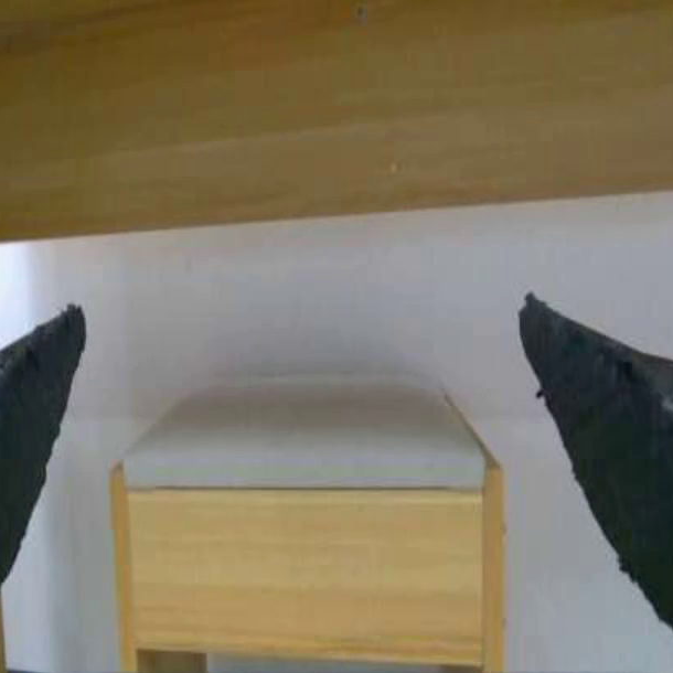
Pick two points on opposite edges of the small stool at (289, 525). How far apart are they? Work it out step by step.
Real size ≈ 34.3 cm
Opposite edges: (114, 526), (503, 525)
Size in pixels = √((503 - 114)² + (526 - 525)²) = 389 px
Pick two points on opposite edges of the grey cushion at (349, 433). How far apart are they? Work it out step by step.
Real size ≈ 30.4 cm
Opposite edges: (148, 433), (469, 433)
Size in pixels = 469 - 148 = 321 px
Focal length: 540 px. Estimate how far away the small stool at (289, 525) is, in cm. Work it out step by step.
Depth = focal length × real size / size in pixels = 540 × 34.3 / 389 = 47.6 cm
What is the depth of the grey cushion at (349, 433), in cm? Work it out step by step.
Depth = focal length × real size / size in pixels = 540 × 30.4 / 321 = 51.1 cm
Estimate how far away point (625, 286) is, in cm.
63.8
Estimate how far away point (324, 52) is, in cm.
60.9
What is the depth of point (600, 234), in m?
0.64
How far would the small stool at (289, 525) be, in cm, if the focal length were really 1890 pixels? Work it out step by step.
Depth = focal length × real size / size in pixels = 1890 × 34.3 / 389 = 166.7 cm
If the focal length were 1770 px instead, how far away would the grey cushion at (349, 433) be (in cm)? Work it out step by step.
Depth = focal length × real size / size in pixels = 1770 × 30.4 / 321 = 167.6 cm
